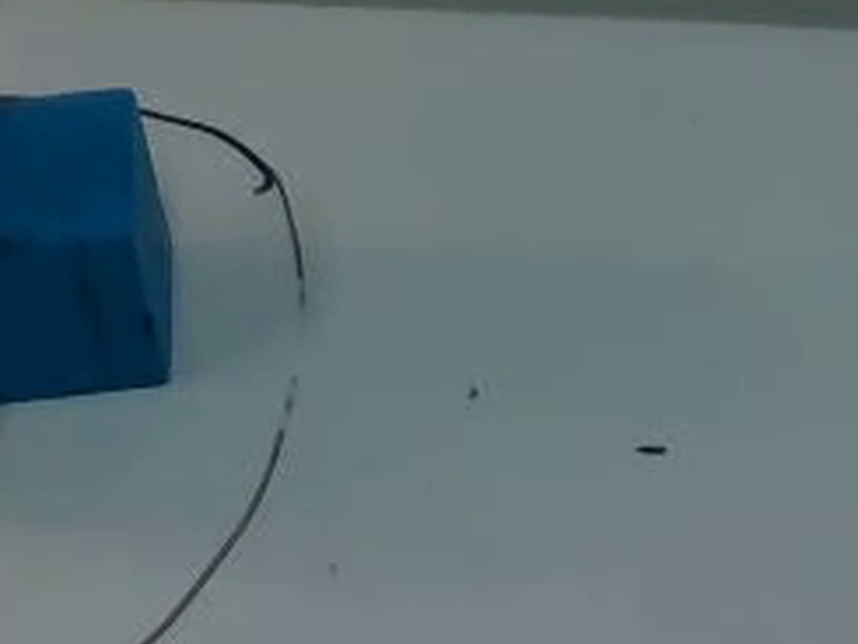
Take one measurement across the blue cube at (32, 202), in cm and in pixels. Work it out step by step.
Physical size: about 6.8 cm
Opposite edges: (21, 98), (54, 397)
Size in pixels = sqrt((54 - 21)^2 + (397 - 98)^2) = 301 px
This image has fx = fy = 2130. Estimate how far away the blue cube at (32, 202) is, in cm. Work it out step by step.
Distance from the camera = focal length * physical size / size in pixels = 2130 * 6.8 / 301 = 48.1 cm
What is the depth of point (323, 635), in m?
0.452
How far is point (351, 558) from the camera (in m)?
0.465
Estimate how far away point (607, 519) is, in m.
0.469
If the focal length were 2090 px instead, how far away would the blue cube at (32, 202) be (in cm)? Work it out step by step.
Distance from the camera = focal length * physical size / size in pixels = 2090 * 6.8 / 301 = 47.2 cm
